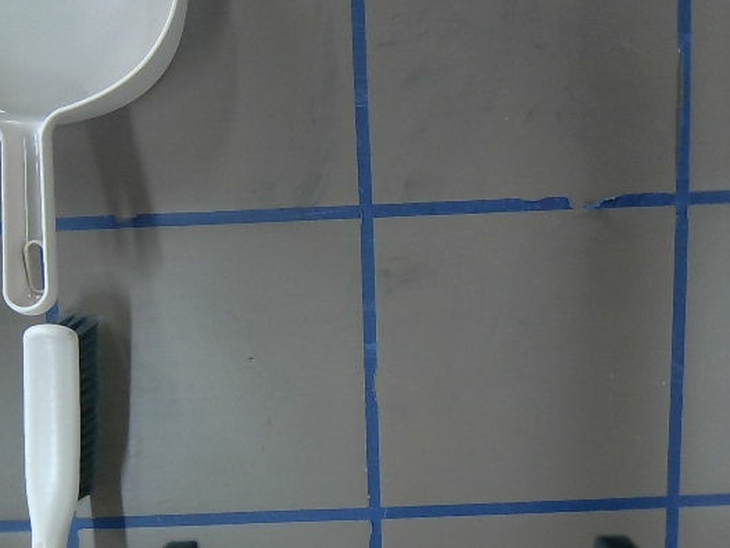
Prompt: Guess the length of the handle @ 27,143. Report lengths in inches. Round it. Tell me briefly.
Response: About 5 inches.

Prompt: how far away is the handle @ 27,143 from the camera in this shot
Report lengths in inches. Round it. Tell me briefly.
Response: 16 inches from the camera.

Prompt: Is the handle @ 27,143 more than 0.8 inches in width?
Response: Yes

